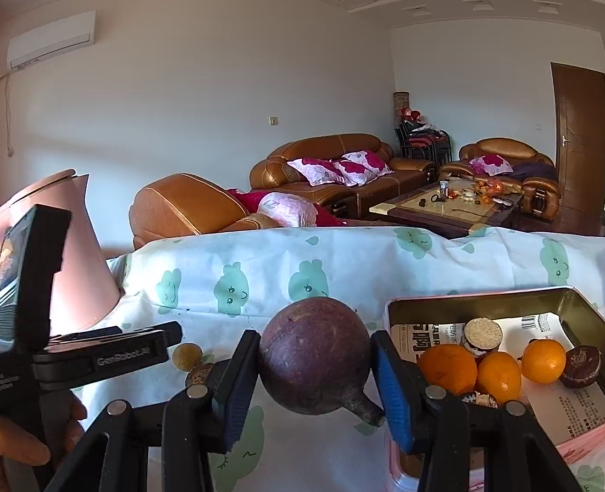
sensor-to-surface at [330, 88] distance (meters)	3.10
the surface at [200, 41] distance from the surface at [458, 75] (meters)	3.51
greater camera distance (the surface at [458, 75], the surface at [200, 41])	surface at [458, 75]
